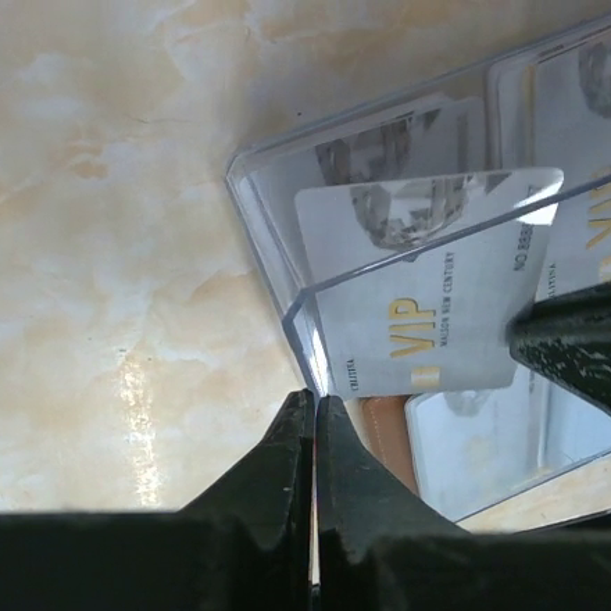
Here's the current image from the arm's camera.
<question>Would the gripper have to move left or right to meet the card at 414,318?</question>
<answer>Right.</answer>
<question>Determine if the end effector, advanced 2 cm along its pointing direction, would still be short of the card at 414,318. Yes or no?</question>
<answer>Yes.</answer>
